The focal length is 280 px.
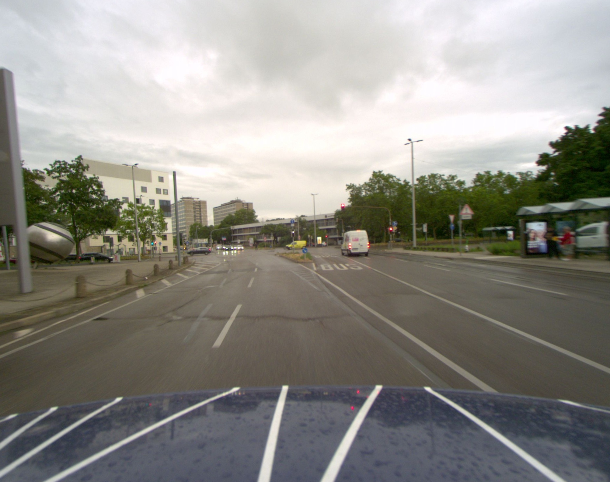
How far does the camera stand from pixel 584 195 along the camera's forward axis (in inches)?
1320

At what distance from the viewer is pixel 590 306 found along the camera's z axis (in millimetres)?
7019

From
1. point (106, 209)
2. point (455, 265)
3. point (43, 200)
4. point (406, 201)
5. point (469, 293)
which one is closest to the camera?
point (469, 293)

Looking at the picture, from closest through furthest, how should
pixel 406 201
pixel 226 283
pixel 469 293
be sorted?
1. pixel 469 293
2. pixel 226 283
3. pixel 406 201

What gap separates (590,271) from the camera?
11.4 m

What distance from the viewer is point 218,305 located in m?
7.67

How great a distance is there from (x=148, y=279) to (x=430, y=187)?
62.3 m

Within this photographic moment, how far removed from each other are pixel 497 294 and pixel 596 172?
38.9 metres

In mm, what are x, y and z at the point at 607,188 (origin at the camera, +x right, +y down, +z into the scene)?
(32673, -5691, 32811)

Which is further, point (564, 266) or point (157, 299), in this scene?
point (564, 266)

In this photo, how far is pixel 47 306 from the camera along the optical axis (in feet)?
25.0

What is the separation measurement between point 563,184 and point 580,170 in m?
2.16

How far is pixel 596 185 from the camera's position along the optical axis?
33.2m

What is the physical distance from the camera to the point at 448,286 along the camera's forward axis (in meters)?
10.2

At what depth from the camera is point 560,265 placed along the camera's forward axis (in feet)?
45.3

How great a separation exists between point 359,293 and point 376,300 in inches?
42.0

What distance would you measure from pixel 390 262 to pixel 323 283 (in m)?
11.5

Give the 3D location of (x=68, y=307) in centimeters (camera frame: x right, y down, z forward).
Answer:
(-677, 191, 736)

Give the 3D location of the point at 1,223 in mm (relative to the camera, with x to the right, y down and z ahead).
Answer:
(-10938, -629, 9201)

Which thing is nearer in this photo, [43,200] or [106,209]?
[43,200]

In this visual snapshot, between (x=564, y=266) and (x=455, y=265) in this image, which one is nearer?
(x=564, y=266)

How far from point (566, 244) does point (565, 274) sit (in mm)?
3693

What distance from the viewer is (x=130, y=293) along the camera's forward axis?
10.2 metres
